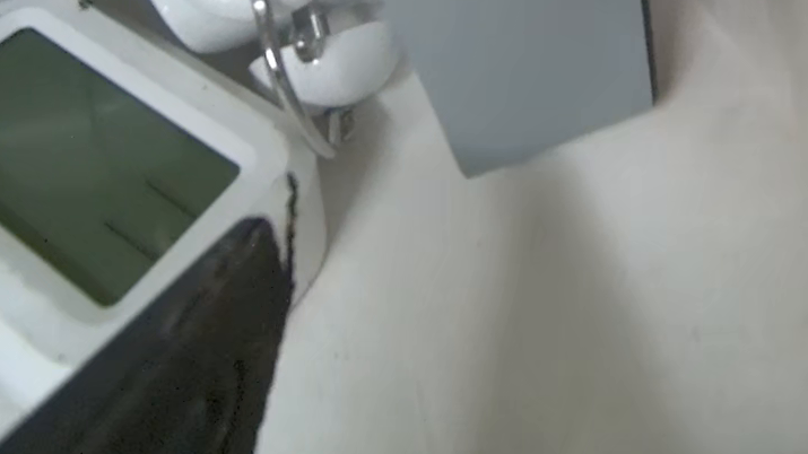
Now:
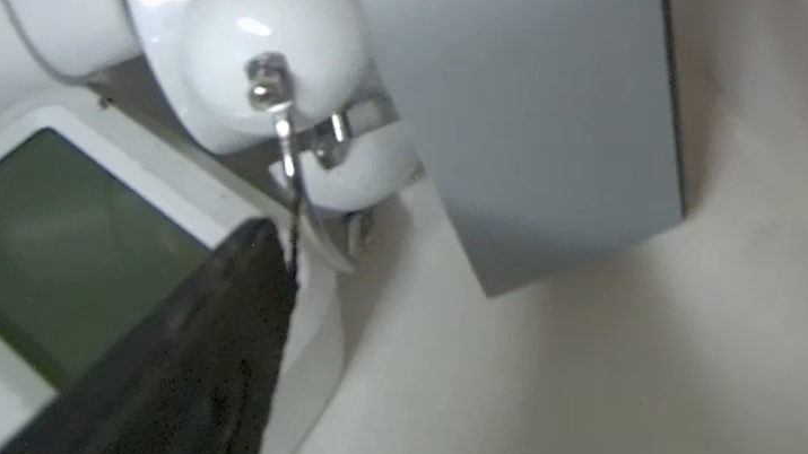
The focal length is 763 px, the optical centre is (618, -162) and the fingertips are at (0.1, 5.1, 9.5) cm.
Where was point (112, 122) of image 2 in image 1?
[93, 21]
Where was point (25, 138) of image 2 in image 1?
[6, 36]
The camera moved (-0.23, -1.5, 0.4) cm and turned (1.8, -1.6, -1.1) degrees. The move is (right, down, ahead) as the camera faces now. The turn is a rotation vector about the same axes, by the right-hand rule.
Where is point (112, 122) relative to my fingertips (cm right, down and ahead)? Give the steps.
In image 1: (93, 21)
Lens distortion: small
Without the rotation = (93, 21) rotated by (-1.8, 1.6, 1.1) degrees = (116, 33)
Disparity in y = 33 - 122 = -89 px
Pixels from centre = 33 - (-162) = 195 px
Depth = (focal length · move down - pixels from centre · move ahead) / disparity = (763 · (-1.5) - 195 · 0.4) / (-89) = (-1144.5 - 78) / (-89) = -1222.5 / (-89) = 13.7 cm
Right of the camera ≈ -9.1 cm
Down from the camera ≈ 4.8 cm
Offset = (right, down, depth) - fingertips = (-9.1, 4.8, 13.7) - (0.1, 5.1, 9.5) = (-9.2, -0.3, 4.2) cm
Between the fingers? no
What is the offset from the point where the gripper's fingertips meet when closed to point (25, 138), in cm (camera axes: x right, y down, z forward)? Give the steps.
In image 1: (6, 36)
Lens distortion: small
Without the rotation = (6, 36) rotated by (-1.8, 1.6, 1.1) degrees = (32, 46)
Disparity in y = 46 - 138 = -92 px
Pixels from centre = 46 - (-162) = 208 px
Depth = (focal length · move down - pixels from centre · move ahead) / disparity = (763 · (-1.5) - 208 · 0.4) / (-92) = (-1144.5 - 83.2) / (-92) = -1227.7 / (-92) = 13.3 cm
Right of the camera ≈ -10.4 cm
Down from the camera ≈ 4.9 cm
Offset = (right, down, depth) - fingertips = (-10.4, 4.9, 13.3) - (0.1, 5.1, 9.5) = (-10.5, -0.2, 3.8) cm
Between the fingers? no
